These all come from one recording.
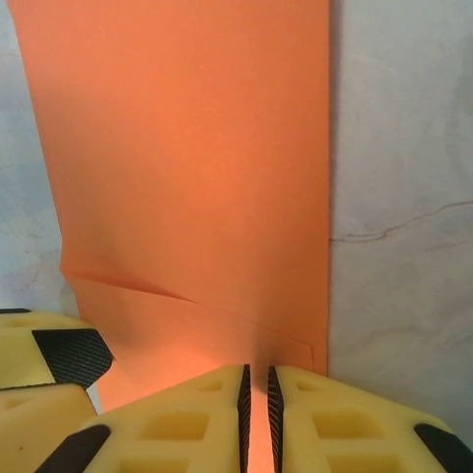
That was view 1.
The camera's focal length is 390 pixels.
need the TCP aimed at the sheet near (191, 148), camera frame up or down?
up
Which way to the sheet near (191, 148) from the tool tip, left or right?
left
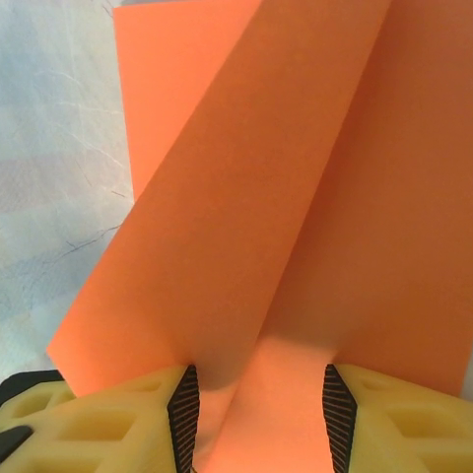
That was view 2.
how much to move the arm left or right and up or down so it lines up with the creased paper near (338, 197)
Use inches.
right by 0.6, up by 1.8
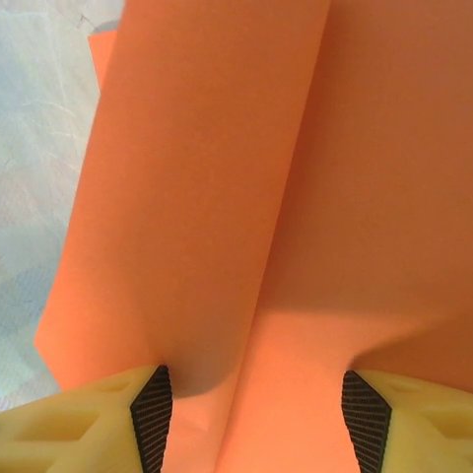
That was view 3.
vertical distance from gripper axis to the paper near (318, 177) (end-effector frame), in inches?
up by 2.0
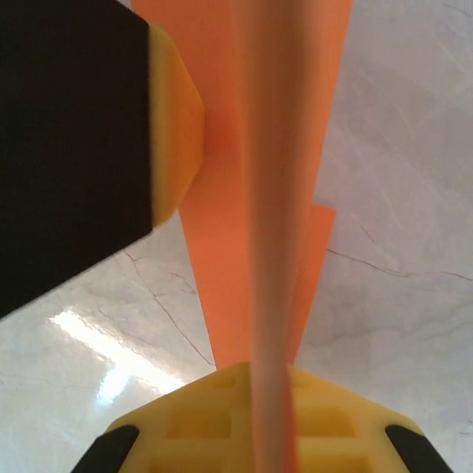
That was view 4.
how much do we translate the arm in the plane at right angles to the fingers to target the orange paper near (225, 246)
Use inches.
left by 0.5, up by 0.4
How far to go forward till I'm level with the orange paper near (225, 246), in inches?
2.0
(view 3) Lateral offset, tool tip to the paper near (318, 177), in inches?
right by 0.4
